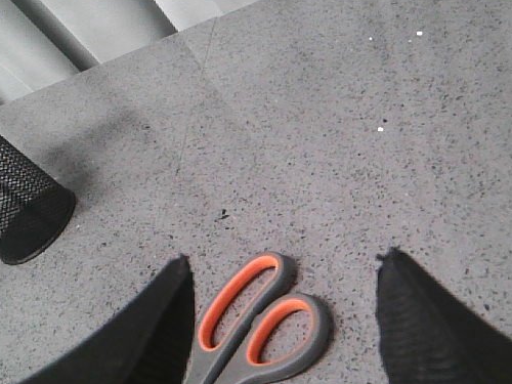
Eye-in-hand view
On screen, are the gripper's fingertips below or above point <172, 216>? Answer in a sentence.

The gripper's fingertips appear below point <172, 216> in the photo.

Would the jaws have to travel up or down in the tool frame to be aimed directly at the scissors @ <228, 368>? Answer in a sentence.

It's down.

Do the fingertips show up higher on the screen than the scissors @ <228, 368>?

Yes.

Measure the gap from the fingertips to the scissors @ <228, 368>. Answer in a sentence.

I estimate 17.6 cm.

